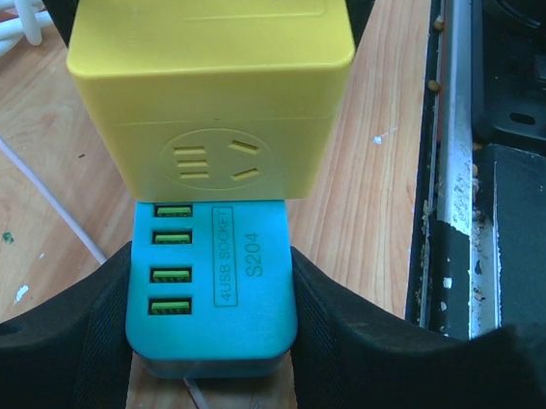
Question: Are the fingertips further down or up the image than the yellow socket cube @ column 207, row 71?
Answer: down

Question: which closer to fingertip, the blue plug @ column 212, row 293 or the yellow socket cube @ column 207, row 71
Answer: the blue plug

